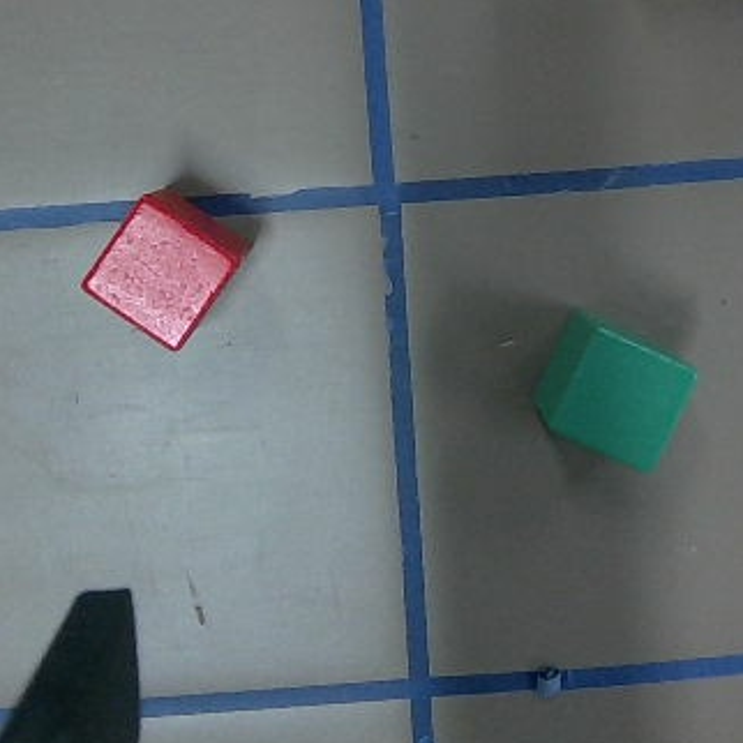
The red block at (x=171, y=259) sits 44 centimeters from the camera.
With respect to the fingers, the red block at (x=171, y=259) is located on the left.
